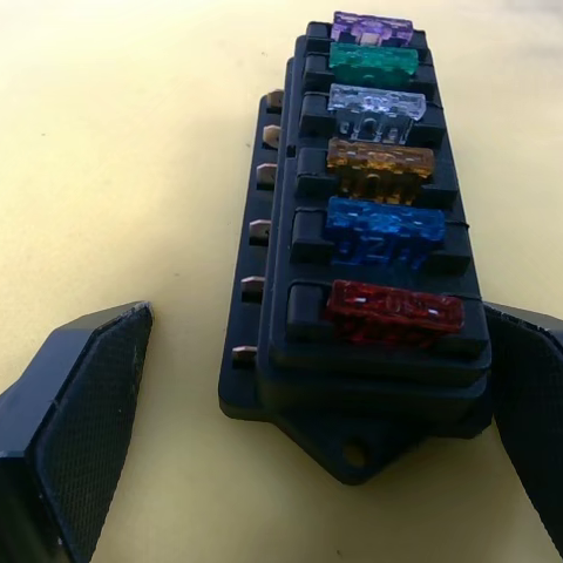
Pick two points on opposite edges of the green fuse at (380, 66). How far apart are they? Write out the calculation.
Real size ≈ 2.0 cm
Opposite edges: (328, 62), (415, 70)
Size in pixels = √((415 − 328)² + (70 − 62)²) = 87 px
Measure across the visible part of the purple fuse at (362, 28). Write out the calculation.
Real size ≈ 2.0 cm
Opposite edges: (332, 25), (412, 35)
Size in pixels = √((412 − 332)² + (35 − 25)²) = 81 px
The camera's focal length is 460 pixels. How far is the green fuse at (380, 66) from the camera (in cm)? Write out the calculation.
Depth = focal length × real size ÷ size in pixels = 460 × 2.0 ÷ 87 = 10.6 cm
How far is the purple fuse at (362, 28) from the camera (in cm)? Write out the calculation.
Depth = focal length × real size ÷ size in pixels = 460 × 2.0 ÷ 81 = 11.4 cm
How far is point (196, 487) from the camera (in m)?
0.082
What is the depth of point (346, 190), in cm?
9.3
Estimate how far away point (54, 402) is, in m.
0.061
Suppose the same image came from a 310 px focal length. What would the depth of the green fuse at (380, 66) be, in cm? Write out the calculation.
Depth = focal length × real size ÷ size in pixels = 310 × 2.0 ÷ 87 = 7.1 cm
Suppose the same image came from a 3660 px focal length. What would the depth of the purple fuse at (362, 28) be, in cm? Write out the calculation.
Depth = focal length × real size ÷ size in pixels = 3660 × 2.0 ÷ 81 = 90.4 cm
